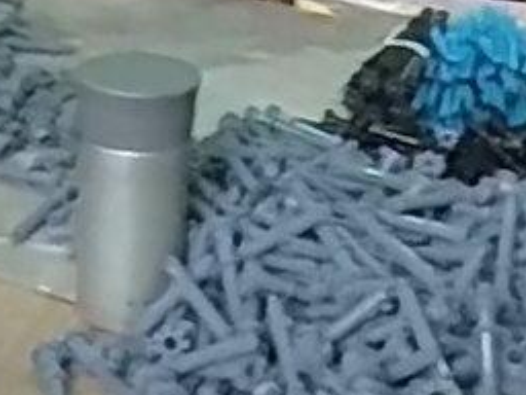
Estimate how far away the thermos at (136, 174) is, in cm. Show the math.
Edge pixels: (123, 51), (125, 329)
True size across the line of sight ≈ 17.8 cm
Size in the image = √((125 − 123)² + (329 − 51)²) = 278 px
Focal length ≈ 1170 px
Distance = focal length × true size / size in the image = 1170 × 17.8 / 278 = 74.9 cm
